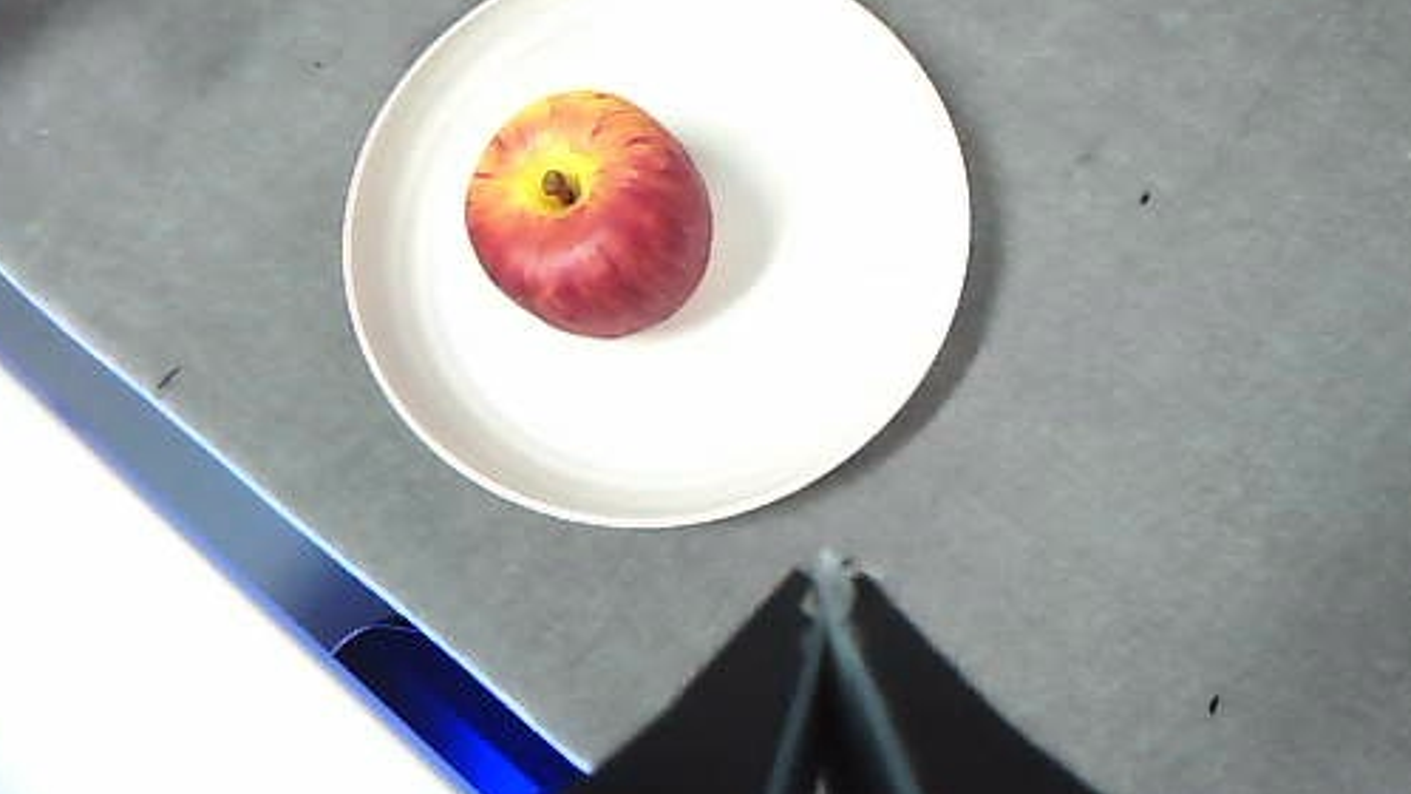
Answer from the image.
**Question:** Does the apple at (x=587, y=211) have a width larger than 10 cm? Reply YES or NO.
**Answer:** NO.

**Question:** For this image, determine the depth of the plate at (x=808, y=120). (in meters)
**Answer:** 0.440 m.

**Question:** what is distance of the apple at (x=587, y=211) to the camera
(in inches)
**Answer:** 14.5 in.

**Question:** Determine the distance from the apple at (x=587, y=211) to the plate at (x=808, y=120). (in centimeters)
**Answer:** 10.3 cm.

